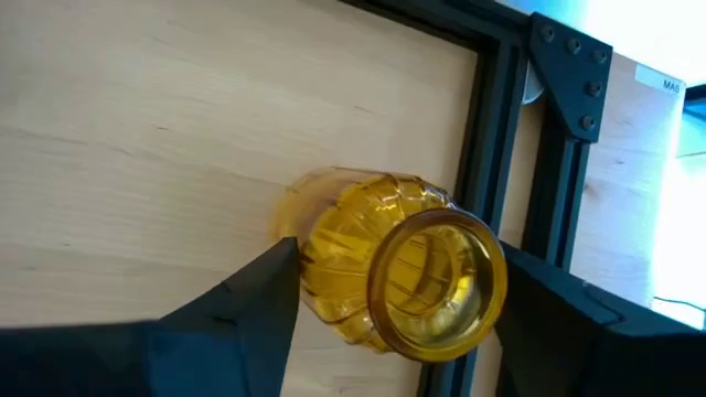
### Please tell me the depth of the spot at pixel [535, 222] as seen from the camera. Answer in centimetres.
22.0 cm

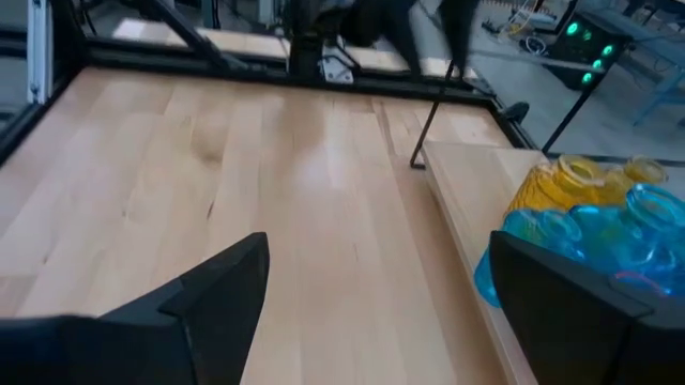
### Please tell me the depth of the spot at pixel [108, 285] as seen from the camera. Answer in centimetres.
31.9 cm

